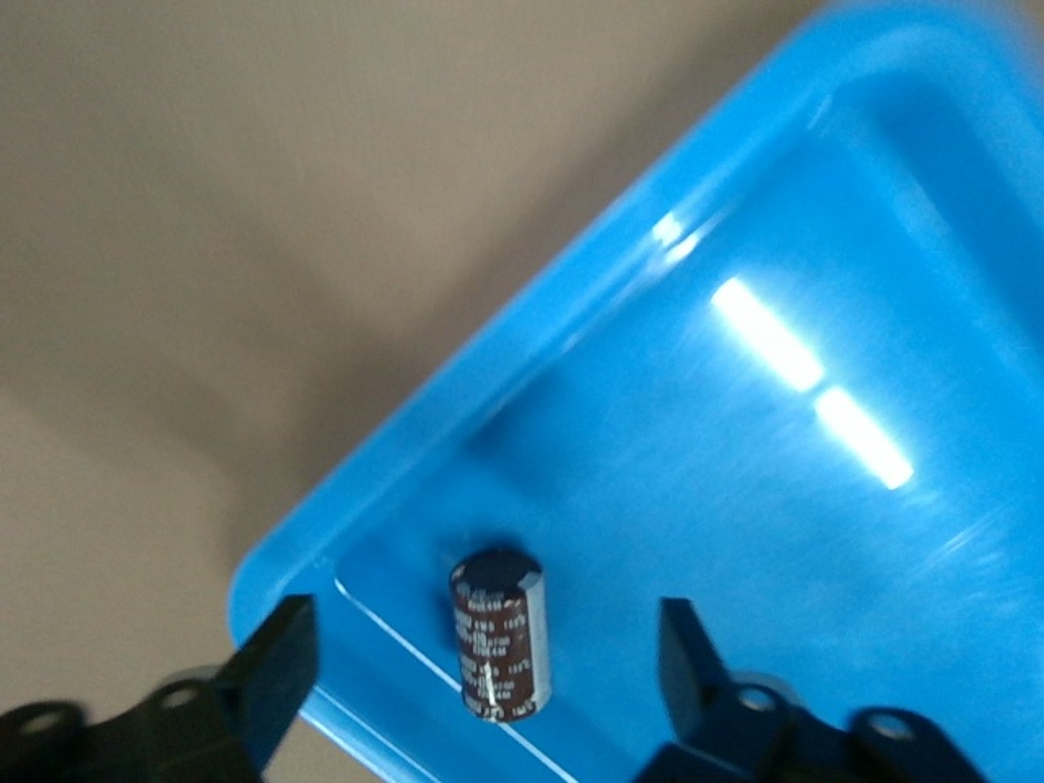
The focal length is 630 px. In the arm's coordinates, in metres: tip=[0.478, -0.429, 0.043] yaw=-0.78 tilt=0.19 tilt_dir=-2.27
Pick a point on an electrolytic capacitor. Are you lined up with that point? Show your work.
Electrolytic capacitor: at (498, 635)
Spot straight below the gripper: (492, 556)
Offset right in the image ≈ 0.002 m
Offset up in the image ≈ -0.019 m
Image right, in the arm's axes = (cos(yaw), sin(yaw)) = (cos(-0.78), sin(-0.78)) = (0.711, -0.703)
Image up, in the arm's axes = (-sin(yaw), cos(yaw)) = (0.703, 0.711)
Move = offset right × image right + offset up × image up = 0.002 × (0.711, -0.703) + (-0.019) × (0.703, 0.711) = (-0.012, -0.015) m
New position = tip + move = (0.478, -0.429) + (-0.012, -0.015) = (0.466, -0.444) m
Length of the move = √((-0.012)² + (-0.015)²) = 0.019 m
Lined up (within 0.02 m)? 0.019 < 0.02, so yes
